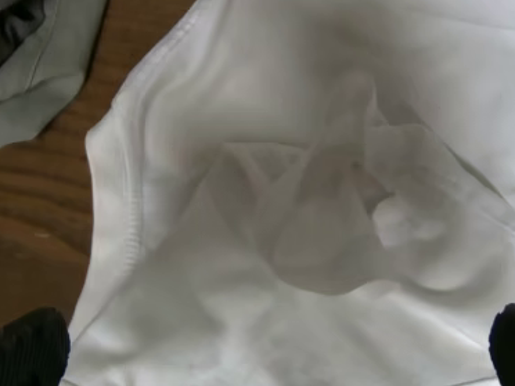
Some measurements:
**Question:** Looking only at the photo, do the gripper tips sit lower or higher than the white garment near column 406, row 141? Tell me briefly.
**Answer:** The gripper tips are lower in the photo.

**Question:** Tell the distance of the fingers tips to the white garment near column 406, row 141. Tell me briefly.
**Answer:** About 14.7 centimetres from the white garment.

